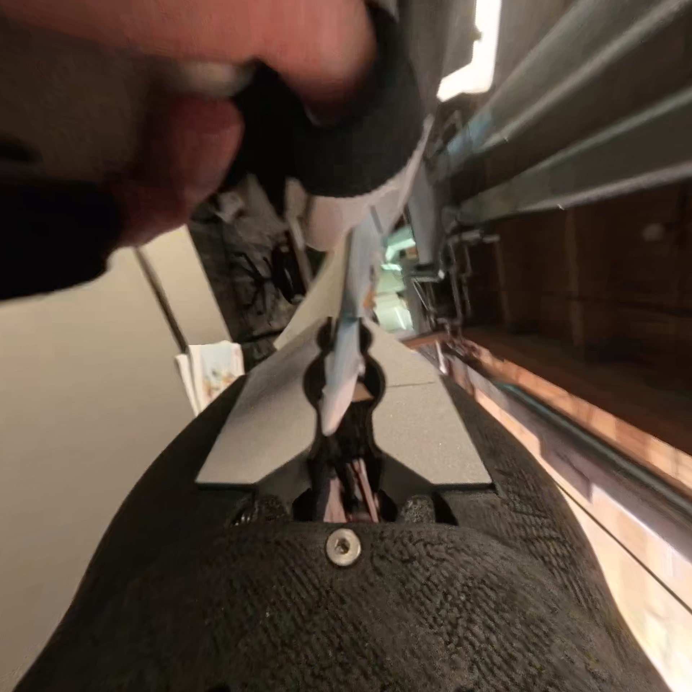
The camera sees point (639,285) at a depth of 2.5 m.
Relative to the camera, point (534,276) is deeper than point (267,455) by 3.7 m.
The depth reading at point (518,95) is 2.4 m.
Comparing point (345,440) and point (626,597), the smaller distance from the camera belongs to point (345,440).
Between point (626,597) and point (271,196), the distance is 6.0 m.
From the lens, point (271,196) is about 0.1 m away.
